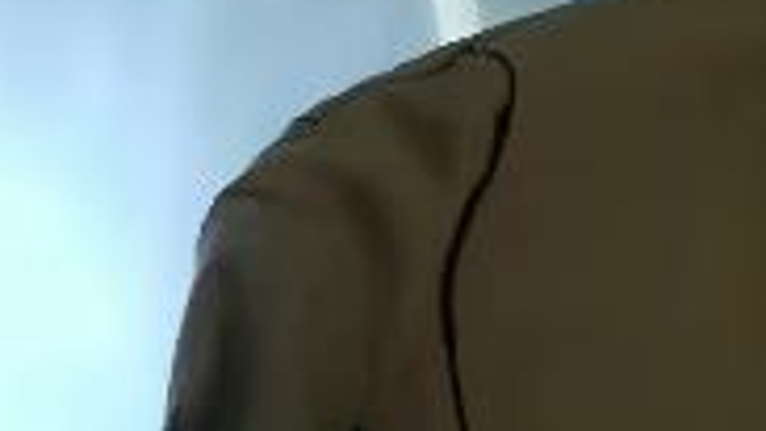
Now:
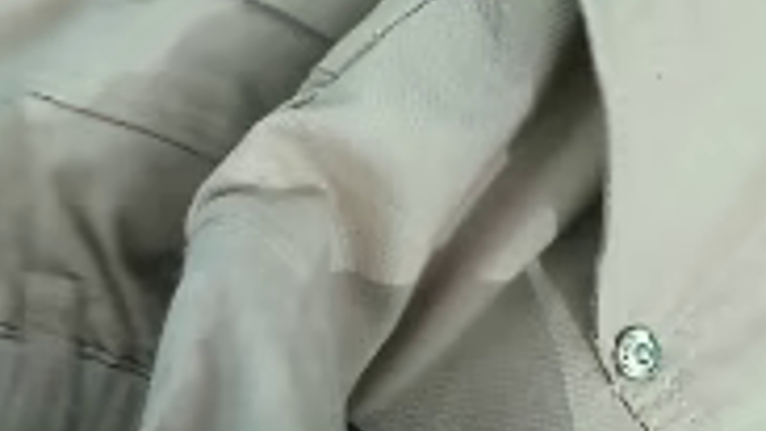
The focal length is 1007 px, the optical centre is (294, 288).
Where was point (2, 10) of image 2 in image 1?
out of view
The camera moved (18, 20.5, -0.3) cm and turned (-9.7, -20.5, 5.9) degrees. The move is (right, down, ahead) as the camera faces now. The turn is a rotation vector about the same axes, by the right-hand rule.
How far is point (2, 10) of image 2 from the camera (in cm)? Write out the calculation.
Match in image 1: out of view, so can't triangulate
Estimated depth ≈ 20.9 cm
